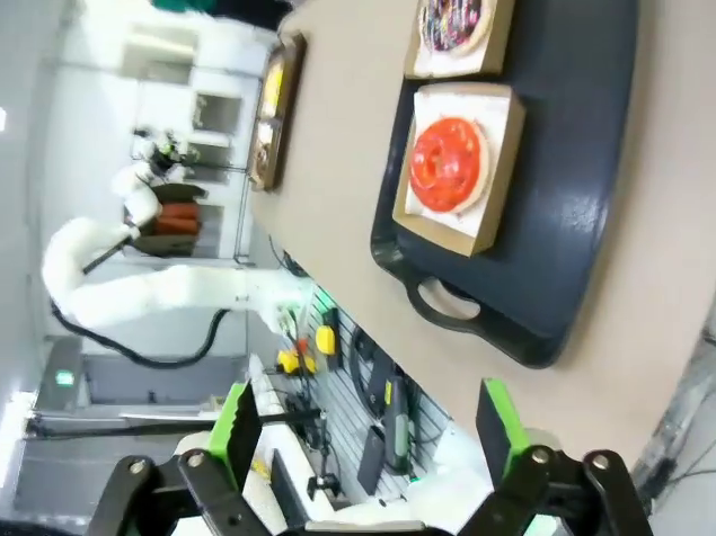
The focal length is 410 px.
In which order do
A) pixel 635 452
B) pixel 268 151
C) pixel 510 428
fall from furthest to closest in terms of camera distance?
pixel 268 151
pixel 635 452
pixel 510 428

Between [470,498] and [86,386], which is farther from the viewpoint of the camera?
[86,386]

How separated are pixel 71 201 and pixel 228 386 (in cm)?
283.6

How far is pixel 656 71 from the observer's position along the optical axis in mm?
211

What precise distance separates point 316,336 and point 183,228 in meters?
3.47

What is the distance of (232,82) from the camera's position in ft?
12.46

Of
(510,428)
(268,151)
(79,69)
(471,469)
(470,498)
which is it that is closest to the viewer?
(510,428)

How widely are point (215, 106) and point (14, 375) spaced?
342.9cm

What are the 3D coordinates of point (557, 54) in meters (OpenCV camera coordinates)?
(0.169, -0.182, 0.286)

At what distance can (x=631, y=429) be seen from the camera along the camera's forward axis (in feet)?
0.74

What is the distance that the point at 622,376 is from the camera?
239mm

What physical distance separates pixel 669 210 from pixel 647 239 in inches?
1.03

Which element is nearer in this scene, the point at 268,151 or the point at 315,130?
the point at 315,130

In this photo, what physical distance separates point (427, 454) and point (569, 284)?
0.45 meters

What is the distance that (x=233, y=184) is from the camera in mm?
4188

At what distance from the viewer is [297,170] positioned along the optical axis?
32.72 inches

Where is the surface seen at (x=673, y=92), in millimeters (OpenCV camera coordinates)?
(217, -122, 202)

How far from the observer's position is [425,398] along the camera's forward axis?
646 millimetres

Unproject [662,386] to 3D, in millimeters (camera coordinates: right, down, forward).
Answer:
(203, 78, 210)

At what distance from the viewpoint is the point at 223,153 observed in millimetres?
4040

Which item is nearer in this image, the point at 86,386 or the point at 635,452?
the point at 635,452

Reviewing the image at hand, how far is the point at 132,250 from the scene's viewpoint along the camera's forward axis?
3952 millimetres

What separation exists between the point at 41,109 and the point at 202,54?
69.36 inches
